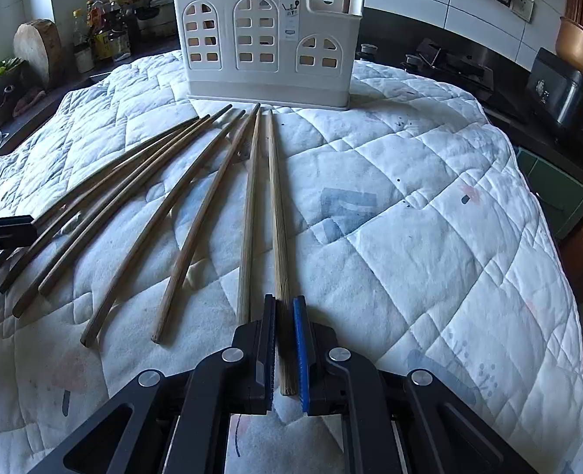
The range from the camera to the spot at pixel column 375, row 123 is 24.5 centimetres.
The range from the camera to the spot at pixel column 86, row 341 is 10.0 centimetres.
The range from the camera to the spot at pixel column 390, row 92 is 30.7 centimetres.
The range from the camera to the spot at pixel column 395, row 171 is 19.7 centimetres.
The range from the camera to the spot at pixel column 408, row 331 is 12.1 centimetres.
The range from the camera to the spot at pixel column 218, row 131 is 22.2 centimetres.
